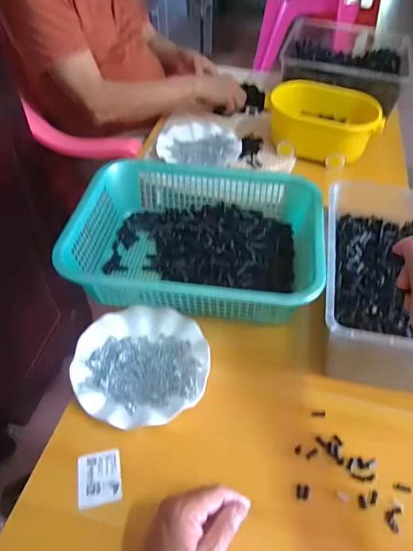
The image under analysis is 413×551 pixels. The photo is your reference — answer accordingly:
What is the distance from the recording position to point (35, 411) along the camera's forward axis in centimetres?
98.0

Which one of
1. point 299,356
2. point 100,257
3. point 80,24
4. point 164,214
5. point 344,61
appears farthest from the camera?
point 344,61

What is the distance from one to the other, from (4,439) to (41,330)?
0.818 ft

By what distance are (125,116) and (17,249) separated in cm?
40.1

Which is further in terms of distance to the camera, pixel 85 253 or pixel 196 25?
pixel 196 25

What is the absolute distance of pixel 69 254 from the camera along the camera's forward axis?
0.621 metres

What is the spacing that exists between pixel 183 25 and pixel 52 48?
1.737 metres

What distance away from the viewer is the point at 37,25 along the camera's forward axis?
891mm

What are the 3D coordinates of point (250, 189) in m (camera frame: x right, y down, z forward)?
(0.081, -0.158, 0.766)

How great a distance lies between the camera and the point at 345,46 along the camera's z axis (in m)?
2.121

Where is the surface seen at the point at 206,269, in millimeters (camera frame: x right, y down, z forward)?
(0, -9, 673)

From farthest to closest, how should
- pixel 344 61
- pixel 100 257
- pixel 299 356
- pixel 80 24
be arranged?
pixel 344 61 → pixel 80 24 → pixel 100 257 → pixel 299 356

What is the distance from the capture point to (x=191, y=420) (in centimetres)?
54.2

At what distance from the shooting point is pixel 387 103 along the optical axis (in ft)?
3.183

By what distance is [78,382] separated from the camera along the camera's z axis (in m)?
0.545

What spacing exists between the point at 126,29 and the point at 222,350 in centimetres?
90.0

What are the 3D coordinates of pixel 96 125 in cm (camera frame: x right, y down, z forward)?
(-25.0, -34.0, 97.5)

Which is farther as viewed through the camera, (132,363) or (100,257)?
(100,257)

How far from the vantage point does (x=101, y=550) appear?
0.432 meters

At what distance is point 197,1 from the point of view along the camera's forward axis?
2.252m

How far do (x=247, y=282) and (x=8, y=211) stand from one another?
477 millimetres

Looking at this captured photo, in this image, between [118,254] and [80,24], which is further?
[80,24]

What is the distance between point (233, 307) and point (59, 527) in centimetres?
33.9
